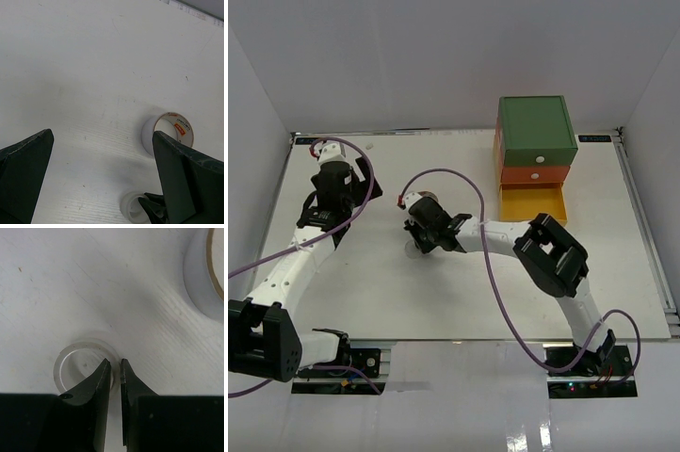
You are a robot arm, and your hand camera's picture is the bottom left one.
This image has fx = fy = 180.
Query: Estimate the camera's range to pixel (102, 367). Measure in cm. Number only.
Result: 12.1
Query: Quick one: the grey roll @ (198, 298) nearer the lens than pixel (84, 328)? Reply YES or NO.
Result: YES
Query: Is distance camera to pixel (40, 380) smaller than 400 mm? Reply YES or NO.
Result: YES
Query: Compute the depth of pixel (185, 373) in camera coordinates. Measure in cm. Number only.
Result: 14.3
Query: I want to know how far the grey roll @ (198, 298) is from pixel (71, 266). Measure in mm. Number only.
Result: 99
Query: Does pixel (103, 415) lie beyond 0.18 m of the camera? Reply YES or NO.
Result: NO
